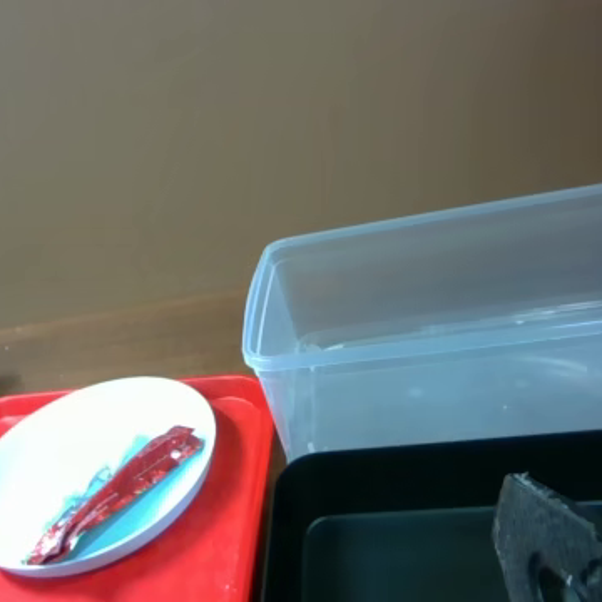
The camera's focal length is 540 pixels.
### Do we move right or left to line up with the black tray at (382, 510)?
Right.

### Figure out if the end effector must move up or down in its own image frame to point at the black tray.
Down.

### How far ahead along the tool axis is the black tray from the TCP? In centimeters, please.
Roughly 15.9 cm.

